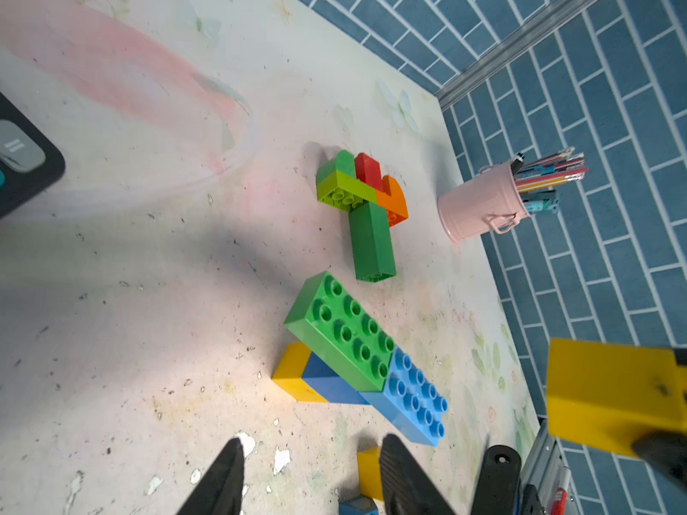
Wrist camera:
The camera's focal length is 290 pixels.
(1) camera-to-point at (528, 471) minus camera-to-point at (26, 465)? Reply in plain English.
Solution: About 15.7 inches further away.
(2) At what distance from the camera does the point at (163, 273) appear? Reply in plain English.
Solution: The depth is 7.2 inches.
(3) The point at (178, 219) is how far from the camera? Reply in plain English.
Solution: Close to 7.9 inches.
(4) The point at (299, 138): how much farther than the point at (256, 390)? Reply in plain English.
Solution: Looks like 4.8 inches.
